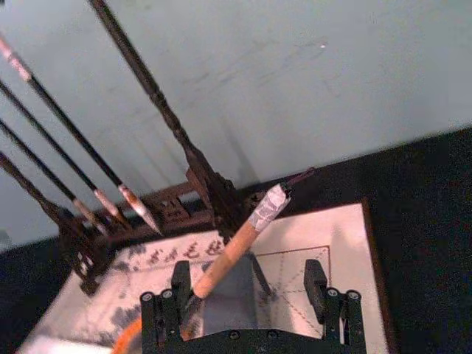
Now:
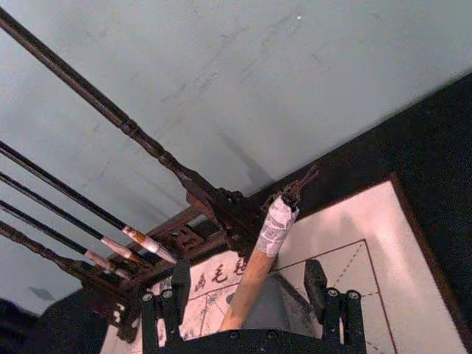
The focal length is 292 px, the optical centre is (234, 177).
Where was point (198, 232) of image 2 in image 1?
[185, 207]
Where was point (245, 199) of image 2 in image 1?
[233, 189]
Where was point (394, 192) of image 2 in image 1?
[362, 213]
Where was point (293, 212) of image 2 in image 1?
[287, 198]
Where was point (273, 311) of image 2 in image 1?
[243, 282]
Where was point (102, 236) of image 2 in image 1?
[95, 188]
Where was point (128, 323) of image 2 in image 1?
[93, 277]
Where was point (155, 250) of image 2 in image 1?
[143, 214]
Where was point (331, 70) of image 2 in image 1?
[337, 98]
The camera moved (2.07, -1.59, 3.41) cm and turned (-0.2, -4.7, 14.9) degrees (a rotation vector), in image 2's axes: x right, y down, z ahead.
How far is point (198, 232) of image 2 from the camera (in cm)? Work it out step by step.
Match in image 1: (185, 207)
Lens distortion: small
With the camera's turn undone = (185, 207) rotated by (0.2, 4.7, -14.9) degrees = (218, 214)
Parallax in x = 218 - 198 = 20 px
Pixels from centre = 218 - 234 = -16 px
Depth = (focal length * move right - pixels from centre * move ahead) / parallax = (292 * 2.07 - (-16) * 3.41) / 20 = (604.44 - (-54.56)) / 20 = 659 / 20 = 33.0 cm
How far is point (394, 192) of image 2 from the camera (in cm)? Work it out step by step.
Match in image 1: (362, 213)
Lens distortion: small
With the camera's turn undone = (362, 213) rotated by (0.2, 4.7, -14.9) degrees = (397, 175)
Parallax in y = 175 - 192 = -17 px
Pixels from centre = 175 - 177 = -2 px
Depth = (focal length * move down - pixels from centre * move ahead) / parallax = (292 * (-1.59) - (-2) * 3.41) / (-17) = (-464.28 - (-6.82)) / (-17) = -457.46 / (-17) = 26.9 cm
